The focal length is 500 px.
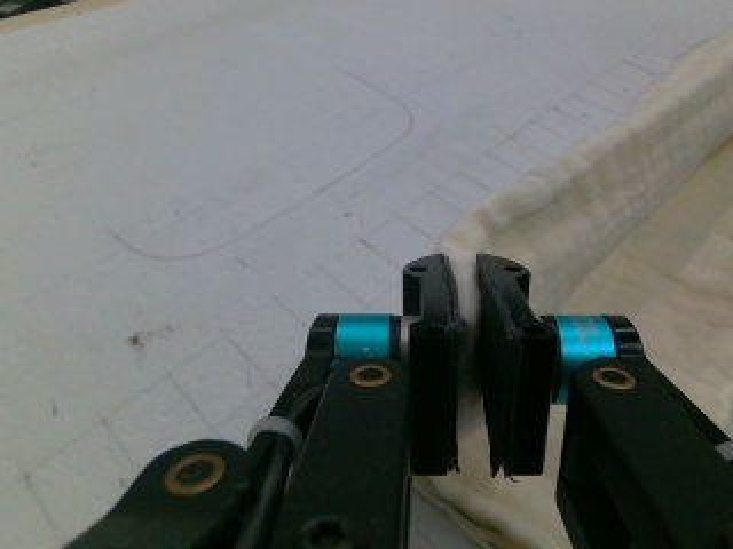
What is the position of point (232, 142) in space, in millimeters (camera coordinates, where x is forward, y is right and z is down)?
(230, -60, -59)

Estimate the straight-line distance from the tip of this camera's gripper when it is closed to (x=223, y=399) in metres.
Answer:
0.076

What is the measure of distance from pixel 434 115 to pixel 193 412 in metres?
0.176

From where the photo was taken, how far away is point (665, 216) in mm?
193

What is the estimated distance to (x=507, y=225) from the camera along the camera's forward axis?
0.430 ft

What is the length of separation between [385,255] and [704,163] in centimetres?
15.7

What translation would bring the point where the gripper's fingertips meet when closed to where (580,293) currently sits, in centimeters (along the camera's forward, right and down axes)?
(5.6, 5.5, -0.1)

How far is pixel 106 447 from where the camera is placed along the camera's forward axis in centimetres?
13.9

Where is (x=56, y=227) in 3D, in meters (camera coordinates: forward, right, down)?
(0.196, -0.115, -0.018)

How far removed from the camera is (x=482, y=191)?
206mm

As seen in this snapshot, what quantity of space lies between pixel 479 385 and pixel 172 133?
198mm

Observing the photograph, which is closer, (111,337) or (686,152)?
(111,337)

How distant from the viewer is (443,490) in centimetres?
10.3

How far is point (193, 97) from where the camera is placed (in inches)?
10.11

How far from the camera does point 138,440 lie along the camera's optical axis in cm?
14.1

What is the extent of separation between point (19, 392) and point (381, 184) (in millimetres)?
141

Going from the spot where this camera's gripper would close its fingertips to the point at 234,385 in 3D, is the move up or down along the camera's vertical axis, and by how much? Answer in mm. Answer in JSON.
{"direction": "down", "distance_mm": 25}

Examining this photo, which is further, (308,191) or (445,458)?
(308,191)

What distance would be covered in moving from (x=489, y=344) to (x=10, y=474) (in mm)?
128

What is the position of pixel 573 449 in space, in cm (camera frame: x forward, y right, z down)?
(7.0, 3.0, 2.6)

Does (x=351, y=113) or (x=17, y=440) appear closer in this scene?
(x=17, y=440)

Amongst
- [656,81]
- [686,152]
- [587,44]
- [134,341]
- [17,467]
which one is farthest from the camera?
[587,44]

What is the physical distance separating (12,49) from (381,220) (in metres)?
0.242

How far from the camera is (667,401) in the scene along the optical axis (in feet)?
0.202

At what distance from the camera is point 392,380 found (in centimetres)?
6.9

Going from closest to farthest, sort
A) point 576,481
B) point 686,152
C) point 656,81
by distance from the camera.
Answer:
1. point 576,481
2. point 686,152
3. point 656,81

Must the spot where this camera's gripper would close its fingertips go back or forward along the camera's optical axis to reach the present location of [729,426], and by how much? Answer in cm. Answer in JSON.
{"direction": "forward", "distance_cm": 2.2}
